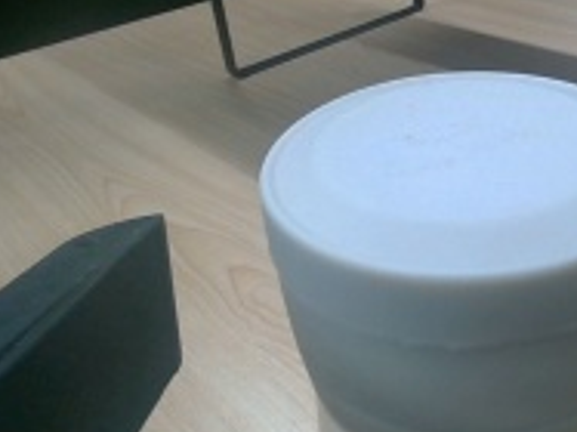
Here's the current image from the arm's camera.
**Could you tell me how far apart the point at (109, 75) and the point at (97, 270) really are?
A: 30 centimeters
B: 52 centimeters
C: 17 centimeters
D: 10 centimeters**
B

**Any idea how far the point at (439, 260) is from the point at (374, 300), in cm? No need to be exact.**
1 centimeter

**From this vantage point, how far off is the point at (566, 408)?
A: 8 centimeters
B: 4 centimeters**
A

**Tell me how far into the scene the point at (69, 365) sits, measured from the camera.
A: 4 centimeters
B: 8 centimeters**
B

